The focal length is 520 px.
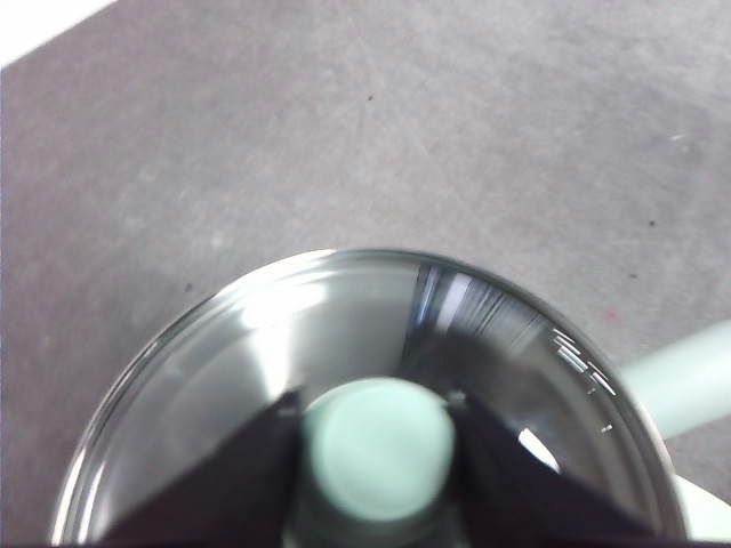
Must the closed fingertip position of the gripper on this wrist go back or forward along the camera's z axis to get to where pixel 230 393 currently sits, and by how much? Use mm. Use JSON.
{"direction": "forward", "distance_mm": 33}

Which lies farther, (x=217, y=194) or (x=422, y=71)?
(x=422, y=71)

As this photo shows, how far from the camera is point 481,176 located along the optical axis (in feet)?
1.31

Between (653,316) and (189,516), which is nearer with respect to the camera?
(189,516)

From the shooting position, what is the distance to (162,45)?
47.5 cm

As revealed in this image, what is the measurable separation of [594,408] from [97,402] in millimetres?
263

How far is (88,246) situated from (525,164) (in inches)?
12.73

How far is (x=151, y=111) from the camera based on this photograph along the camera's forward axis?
0.43 meters

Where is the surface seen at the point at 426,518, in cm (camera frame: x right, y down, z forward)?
(0.9, 4.4, 9.4)

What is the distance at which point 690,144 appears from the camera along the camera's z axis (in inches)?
16.74

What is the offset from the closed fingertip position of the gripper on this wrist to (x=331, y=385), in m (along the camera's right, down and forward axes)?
(-0.014, 0.005, 0.039)

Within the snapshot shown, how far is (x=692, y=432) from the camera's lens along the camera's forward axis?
0.967 ft

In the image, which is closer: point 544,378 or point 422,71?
point 544,378

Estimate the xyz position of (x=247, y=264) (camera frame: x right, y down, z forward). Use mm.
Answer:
(-85, -7, 347)

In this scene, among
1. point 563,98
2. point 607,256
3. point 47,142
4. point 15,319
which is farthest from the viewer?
point 563,98

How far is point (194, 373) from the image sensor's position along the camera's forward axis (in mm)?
155

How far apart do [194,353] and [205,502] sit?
0.09 metres

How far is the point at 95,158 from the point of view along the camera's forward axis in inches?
15.60

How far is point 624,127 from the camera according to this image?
43.5 cm

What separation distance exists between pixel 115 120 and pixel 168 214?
0.11m

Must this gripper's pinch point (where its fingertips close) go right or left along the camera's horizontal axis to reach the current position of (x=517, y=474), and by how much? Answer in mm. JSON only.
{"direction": "right", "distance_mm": 21}

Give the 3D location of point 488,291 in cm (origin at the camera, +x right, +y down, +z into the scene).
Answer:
(3.8, 0.6, 17.1)

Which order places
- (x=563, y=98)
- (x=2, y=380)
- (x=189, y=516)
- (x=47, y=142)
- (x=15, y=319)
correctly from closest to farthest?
(x=189, y=516), (x=2, y=380), (x=15, y=319), (x=47, y=142), (x=563, y=98)

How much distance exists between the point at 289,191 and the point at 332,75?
140 millimetres

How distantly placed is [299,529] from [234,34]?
48.8 cm

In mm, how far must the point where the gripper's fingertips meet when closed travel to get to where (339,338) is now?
47

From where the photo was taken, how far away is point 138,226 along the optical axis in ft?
1.19
